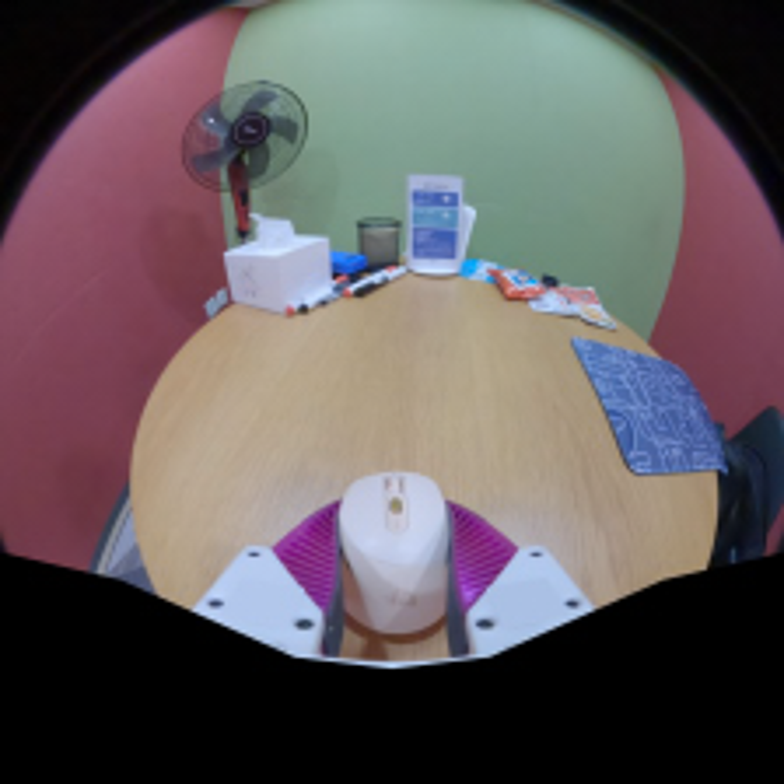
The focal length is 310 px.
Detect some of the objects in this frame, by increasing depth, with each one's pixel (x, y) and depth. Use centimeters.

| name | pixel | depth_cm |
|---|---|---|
| white tissue box | [267, 278] | 40.2 |
| marker pen | [320, 299] | 44.1 |
| orange snack packet | [516, 285] | 49.4 |
| marker pen | [390, 274] | 52.3 |
| dark glass cup | [379, 239] | 52.9 |
| blue snack packet | [474, 267] | 60.4 |

